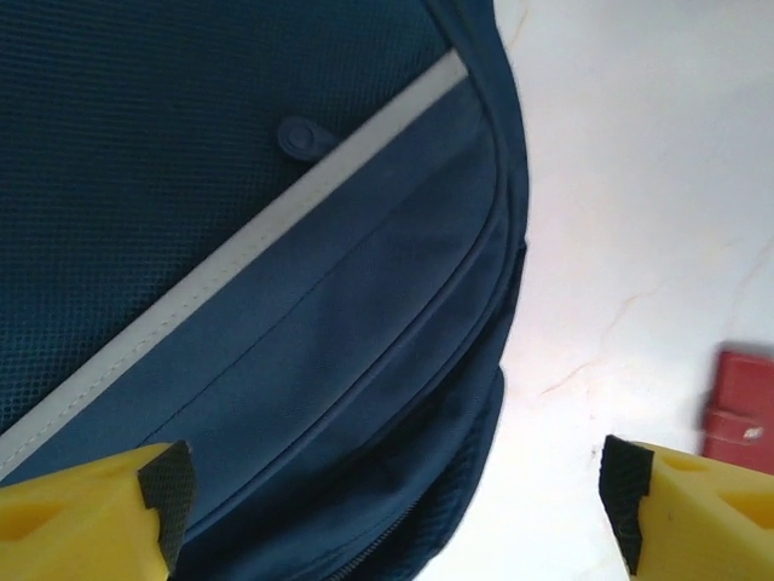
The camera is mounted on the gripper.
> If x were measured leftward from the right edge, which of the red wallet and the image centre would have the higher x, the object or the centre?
the centre
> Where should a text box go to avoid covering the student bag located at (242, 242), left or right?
right
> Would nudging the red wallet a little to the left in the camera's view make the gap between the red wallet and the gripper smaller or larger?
smaller
